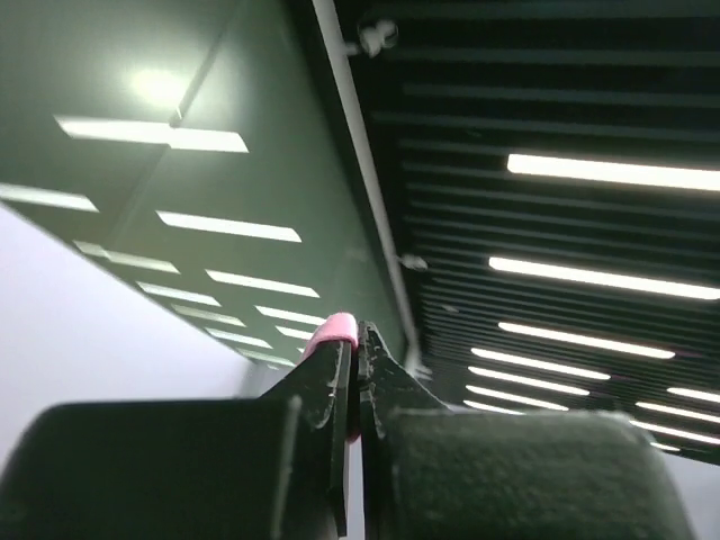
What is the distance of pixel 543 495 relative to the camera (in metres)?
0.029

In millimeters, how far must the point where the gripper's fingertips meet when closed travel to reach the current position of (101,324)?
669

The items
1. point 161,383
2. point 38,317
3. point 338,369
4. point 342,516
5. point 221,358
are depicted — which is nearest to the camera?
point 342,516

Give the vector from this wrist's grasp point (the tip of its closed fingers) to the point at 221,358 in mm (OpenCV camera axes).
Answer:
(-324, 176, 865)

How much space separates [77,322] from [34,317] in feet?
0.229

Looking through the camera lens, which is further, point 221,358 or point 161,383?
point 221,358

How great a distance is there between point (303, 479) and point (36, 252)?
0.674 meters

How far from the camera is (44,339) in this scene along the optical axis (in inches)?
22.76

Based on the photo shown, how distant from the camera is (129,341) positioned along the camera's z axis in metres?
0.739

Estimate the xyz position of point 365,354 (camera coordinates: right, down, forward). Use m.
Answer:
(0.001, 0.020, 0.110)

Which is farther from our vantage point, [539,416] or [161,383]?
[161,383]

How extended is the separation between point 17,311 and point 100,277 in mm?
145

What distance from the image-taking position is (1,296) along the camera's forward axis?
52.0 cm

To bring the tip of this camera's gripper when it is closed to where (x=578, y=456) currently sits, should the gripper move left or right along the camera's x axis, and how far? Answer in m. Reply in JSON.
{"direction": "right", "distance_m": 0.018}

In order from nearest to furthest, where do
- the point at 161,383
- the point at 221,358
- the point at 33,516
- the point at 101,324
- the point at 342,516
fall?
the point at 33,516
the point at 342,516
the point at 101,324
the point at 161,383
the point at 221,358

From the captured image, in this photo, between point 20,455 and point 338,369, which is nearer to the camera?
point 20,455

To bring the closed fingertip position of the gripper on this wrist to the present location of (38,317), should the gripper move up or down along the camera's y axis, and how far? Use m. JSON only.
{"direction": "down", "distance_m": 0.038}

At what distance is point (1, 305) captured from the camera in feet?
1.707

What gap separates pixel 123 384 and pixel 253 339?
1.413ft

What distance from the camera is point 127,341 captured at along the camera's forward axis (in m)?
0.734

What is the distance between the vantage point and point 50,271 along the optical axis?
585 mm

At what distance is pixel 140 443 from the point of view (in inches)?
1.23

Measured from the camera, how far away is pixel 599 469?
31 millimetres

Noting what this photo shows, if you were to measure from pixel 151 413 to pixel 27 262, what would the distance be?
66.1 centimetres

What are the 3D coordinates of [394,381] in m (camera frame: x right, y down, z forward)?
(0.007, 0.023, 0.092)

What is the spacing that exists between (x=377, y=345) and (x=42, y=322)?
627 mm

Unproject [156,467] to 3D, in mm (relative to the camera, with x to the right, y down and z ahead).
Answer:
(-14, 13, 30)
